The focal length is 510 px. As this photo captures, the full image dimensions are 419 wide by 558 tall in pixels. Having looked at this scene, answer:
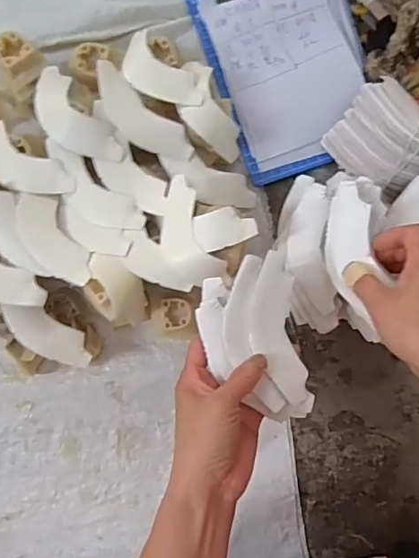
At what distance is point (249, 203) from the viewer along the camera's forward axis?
500mm

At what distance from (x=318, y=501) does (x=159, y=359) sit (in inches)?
8.49

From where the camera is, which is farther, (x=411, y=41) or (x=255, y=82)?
(x=255, y=82)

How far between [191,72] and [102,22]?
0.138 meters

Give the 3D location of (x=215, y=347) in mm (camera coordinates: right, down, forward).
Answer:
(5, 53, 387)

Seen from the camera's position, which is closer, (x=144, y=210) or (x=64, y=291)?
(x=144, y=210)

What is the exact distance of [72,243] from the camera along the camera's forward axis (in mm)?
455

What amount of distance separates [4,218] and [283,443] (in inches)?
13.44

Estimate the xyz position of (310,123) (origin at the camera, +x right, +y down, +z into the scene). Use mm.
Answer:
(104, -159, 518)

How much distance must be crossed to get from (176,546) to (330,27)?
501 mm

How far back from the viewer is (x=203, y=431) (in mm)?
345

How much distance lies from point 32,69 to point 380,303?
38.0 centimetres

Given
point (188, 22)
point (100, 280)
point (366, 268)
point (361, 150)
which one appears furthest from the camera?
point (188, 22)

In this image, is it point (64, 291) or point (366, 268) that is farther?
point (64, 291)

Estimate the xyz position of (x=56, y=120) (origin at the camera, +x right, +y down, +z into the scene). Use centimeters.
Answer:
(-13.7, -14.1, 46.1)

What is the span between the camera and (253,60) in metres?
0.526

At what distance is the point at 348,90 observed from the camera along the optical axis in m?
0.513

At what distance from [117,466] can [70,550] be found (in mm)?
93

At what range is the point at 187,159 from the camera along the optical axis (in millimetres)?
488

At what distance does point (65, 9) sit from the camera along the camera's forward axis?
561 millimetres

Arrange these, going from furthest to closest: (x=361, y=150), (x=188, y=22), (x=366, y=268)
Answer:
1. (x=188, y=22)
2. (x=361, y=150)
3. (x=366, y=268)

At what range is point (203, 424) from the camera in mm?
347

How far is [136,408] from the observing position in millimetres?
521
